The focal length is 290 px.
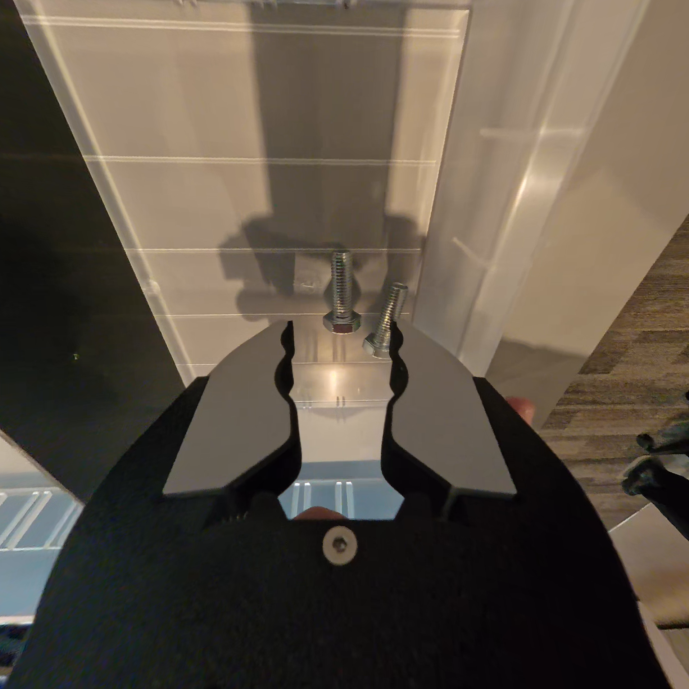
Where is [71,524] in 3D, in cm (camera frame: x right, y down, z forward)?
(-13.9, 9.1, 14.7)

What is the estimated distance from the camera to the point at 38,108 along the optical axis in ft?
0.294

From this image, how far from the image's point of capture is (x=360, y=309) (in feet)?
0.509

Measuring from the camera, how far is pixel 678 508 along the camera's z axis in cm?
165.1

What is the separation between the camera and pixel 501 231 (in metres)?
0.082

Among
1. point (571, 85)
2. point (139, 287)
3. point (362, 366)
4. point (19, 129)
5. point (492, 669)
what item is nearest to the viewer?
point (492, 669)

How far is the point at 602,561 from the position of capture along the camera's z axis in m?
0.051

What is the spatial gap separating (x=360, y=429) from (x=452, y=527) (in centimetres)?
17.1

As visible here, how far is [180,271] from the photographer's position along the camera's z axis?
139 millimetres

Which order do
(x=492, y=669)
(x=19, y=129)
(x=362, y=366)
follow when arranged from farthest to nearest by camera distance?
(x=362, y=366)
(x=19, y=129)
(x=492, y=669)

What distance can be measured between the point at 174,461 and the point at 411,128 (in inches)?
5.19

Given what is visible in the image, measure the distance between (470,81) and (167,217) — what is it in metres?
0.124

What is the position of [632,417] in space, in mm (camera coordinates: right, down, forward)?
(1598, 402, 1615)

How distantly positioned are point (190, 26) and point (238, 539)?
0.464ft

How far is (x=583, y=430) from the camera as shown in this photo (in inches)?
66.26

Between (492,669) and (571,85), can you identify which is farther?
(571,85)

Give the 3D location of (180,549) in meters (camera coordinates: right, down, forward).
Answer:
(-0.028, 0.034, 0.048)

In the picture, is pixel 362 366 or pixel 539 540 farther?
pixel 362 366

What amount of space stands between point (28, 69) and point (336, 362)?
158 millimetres

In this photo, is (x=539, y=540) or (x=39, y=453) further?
(x=39, y=453)

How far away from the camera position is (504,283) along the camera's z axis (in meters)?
0.091

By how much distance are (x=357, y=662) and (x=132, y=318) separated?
0.148 metres

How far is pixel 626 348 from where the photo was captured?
1.295m
